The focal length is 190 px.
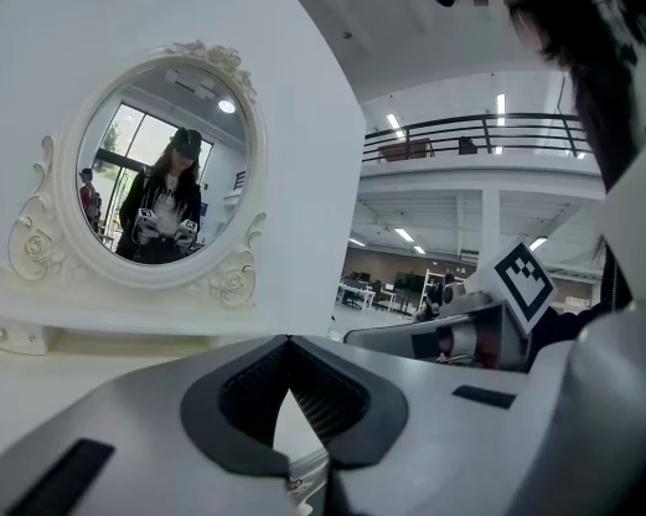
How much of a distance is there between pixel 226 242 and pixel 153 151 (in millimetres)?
284

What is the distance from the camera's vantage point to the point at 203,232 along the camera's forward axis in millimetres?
399

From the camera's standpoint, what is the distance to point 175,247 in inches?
13.82

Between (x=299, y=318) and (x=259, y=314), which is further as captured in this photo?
(x=299, y=318)

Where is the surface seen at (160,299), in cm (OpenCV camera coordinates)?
(-36.7, 10.5, 33.2)

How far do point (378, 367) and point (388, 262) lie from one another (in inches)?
204.49

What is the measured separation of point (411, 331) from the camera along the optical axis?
0.142 meters

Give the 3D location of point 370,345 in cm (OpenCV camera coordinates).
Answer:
(3.8, 6.9, 14.3)

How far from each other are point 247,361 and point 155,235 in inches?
16.72

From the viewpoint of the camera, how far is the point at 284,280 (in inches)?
24.07

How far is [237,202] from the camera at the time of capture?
452 millimetres

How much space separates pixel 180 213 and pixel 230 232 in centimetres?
13.3

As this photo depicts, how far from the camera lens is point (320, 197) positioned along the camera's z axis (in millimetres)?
679

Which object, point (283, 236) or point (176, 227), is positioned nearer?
point (176, 227)

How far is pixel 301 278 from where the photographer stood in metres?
0.669

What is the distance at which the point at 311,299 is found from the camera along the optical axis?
723mm

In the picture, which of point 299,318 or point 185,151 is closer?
point 185,151

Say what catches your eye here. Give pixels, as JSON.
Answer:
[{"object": "oval mirror", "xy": [166, 174]}]
